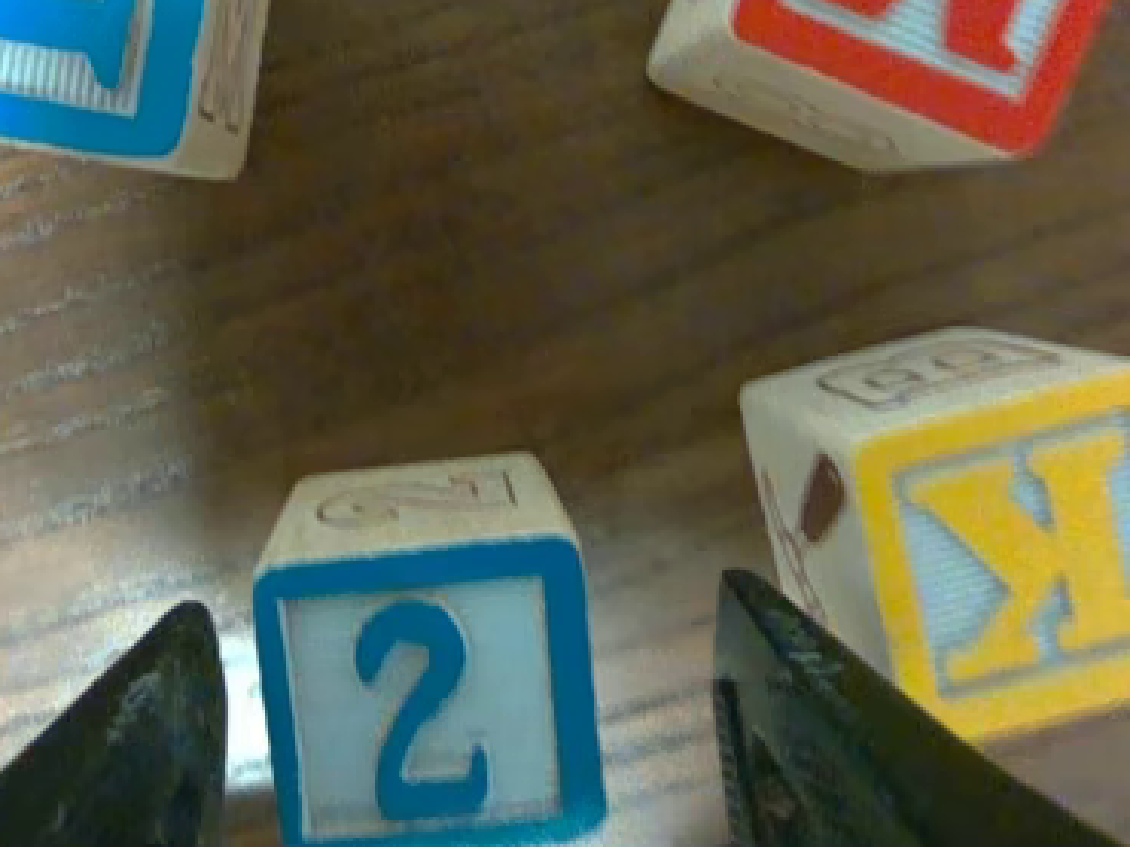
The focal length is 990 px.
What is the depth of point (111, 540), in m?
0.117
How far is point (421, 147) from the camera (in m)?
0.115
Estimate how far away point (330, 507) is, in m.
0.103
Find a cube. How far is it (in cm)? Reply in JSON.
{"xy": [418, 592], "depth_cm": 8.7}
